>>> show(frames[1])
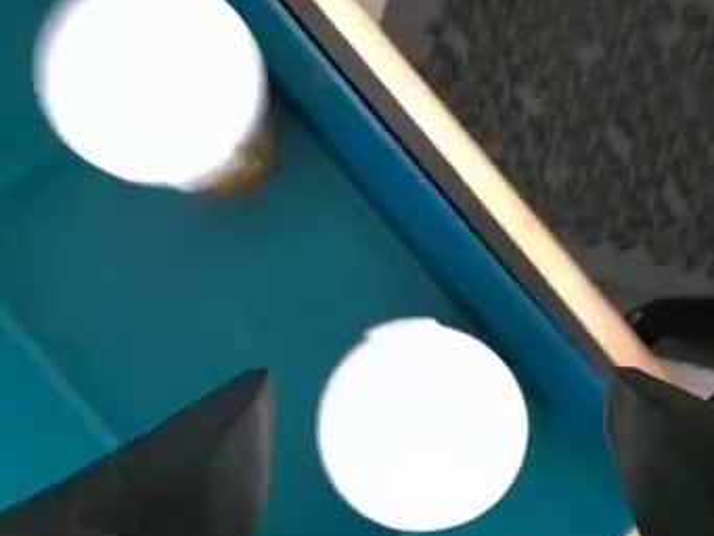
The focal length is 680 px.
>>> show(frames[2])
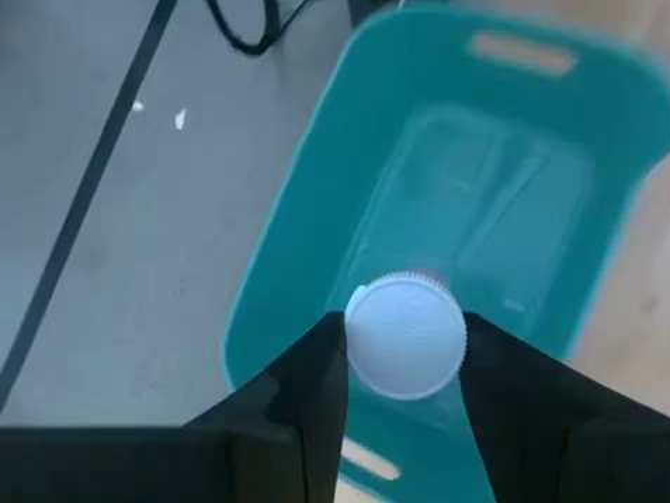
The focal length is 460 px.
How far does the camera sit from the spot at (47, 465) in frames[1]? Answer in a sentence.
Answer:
Relative to the camera, the spot at (47, 465) in frames[1] sits at a depth of 0.182 m.
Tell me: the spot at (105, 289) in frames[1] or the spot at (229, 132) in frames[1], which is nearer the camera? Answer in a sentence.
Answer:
When the spot at (105, 289) in frames[1] and the spot at (229, 132) in frames[1] are compared by distance to the camera, the closer is the spot at (229, 132) in frames[1].
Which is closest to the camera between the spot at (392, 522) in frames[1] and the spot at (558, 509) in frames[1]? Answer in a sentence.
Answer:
Out of the spot at (392, 522) in frames[1] and the spot at (558, 509) in frames[1], closest to the camera is the spot at (392, 522) in frames[1].
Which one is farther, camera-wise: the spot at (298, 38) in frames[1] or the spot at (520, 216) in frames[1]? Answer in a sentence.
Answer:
Comparing the spot at (520, 216) in frames[1] and the spot at (298, 38) in frames[1], the more distant object is the spot at (520, 216) in frames[1].
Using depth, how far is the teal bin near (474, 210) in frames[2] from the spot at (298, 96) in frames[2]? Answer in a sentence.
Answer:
The actual distance between the teal bin near (474, 210) in frames[2] and the spot at (298, 96) in frames[2] is close to 1.109 m.
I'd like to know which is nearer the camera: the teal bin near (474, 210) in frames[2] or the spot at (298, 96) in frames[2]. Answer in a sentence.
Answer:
Comparing how far the teal bin near (474, 210) in frames[2] and the spot at (298, 96) in frames[2] are from the camera, the nearer is the teal bin near (474, 210) in frames[2].
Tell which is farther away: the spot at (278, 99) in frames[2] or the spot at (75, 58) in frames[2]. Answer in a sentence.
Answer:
Between the spot at (278, 99) in frames[2] and the spot at (75, 58) in frames[2], the more distant from the lens is the spot at (75, 58) in frames[2].
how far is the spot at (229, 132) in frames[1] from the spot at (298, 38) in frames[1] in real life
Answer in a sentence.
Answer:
The distance of the spot at (298, 38) in frames[1] from the spot at (229, 132) in frames[1] is about 0.025 m.
